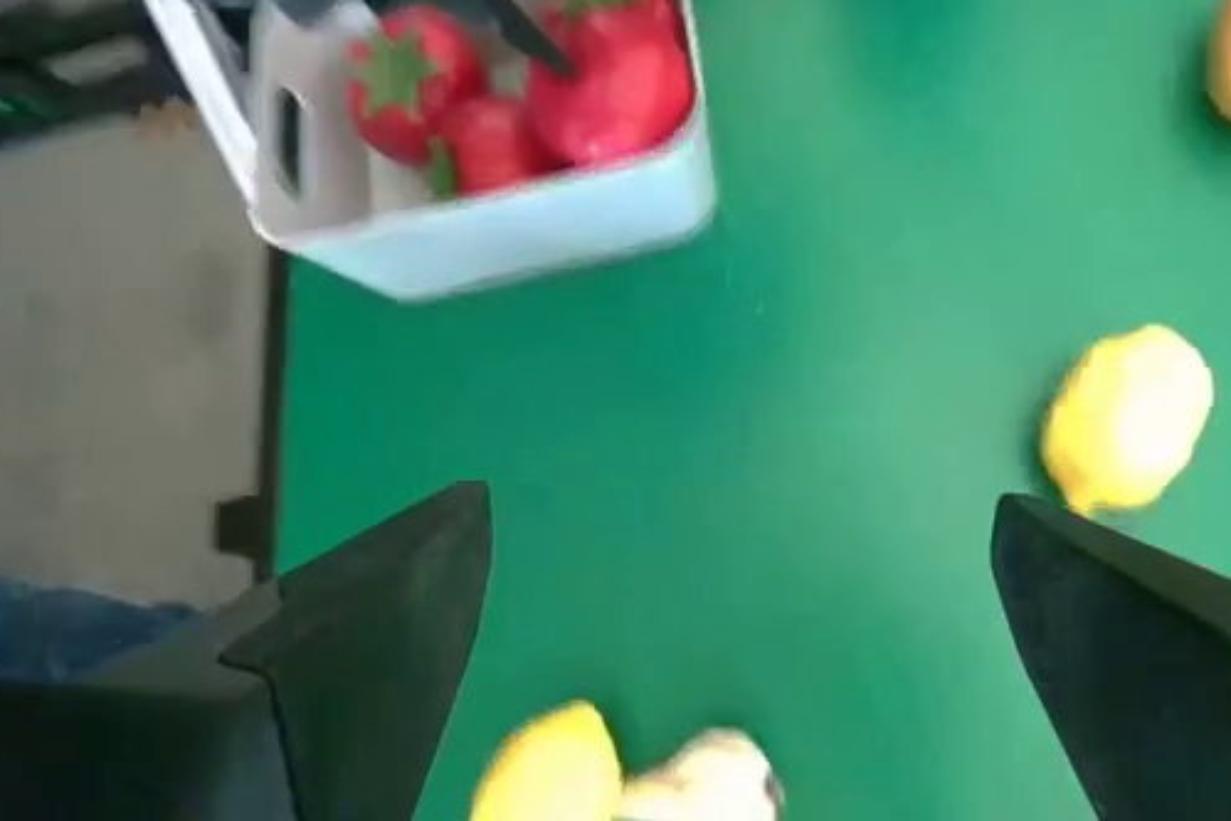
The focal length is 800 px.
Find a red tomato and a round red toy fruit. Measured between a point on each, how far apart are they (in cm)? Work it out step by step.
Red tomato: pixel (418, 70), depth ≈ 35.1 cm
Round red toy fruit: pixel (605, 109), depth ≈ 29.9 cm
Offset across the image ≈ 9.4 cm
Depth offset = 35.1 - 29.9 = 5.2 cm
Total distance = √(offset across the image² + depth offset²) = √(9.4² + 5.2²) = 10.7 cm
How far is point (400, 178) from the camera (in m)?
0.409
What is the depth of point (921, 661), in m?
0.304
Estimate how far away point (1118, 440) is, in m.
0.271
